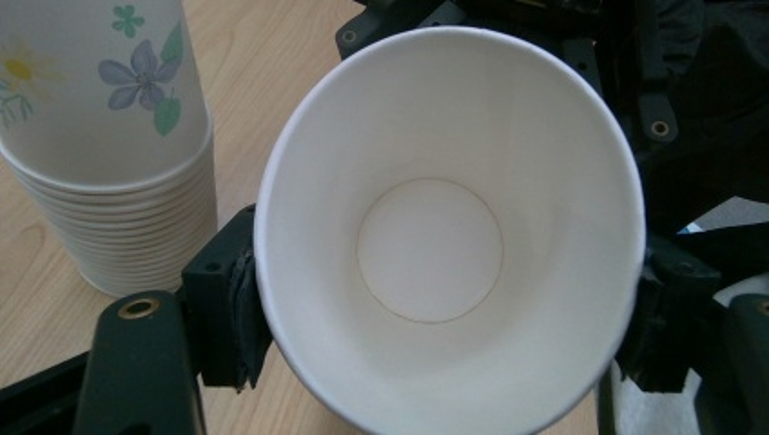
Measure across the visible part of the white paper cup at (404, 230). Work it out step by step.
Physical size ≈ 7.3 cm
Edge pixels: (256, 230), (642, 230)
Apparent size = 642 - 256 = 386 px
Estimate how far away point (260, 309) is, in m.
0.080
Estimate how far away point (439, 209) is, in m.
0.120
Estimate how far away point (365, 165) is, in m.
0.100
